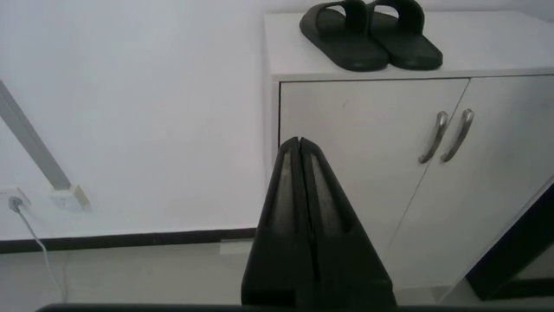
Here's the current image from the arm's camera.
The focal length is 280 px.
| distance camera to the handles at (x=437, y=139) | 43.4 cm |
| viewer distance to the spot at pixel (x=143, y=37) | 61.3 cm |
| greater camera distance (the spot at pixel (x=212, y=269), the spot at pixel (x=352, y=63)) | The spot at pixel (x=212, y=269) |
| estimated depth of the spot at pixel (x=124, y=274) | 99.4 cm |
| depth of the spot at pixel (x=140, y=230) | 101.7 cm |
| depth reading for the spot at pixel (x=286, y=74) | 34.9 cm |
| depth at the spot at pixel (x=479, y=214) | 61.1 cm |
